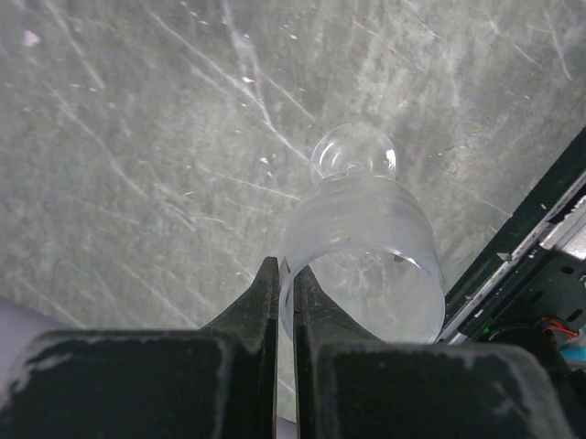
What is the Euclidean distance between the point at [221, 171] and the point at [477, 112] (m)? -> 0.216 m
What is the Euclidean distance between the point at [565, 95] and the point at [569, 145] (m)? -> 0.039 m
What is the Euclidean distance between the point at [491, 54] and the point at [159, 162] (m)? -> 0.283 m
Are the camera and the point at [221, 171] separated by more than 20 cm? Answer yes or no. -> yes
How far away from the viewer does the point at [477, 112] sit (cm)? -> 27.1 cm
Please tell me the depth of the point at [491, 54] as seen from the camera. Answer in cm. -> 25.3 cm
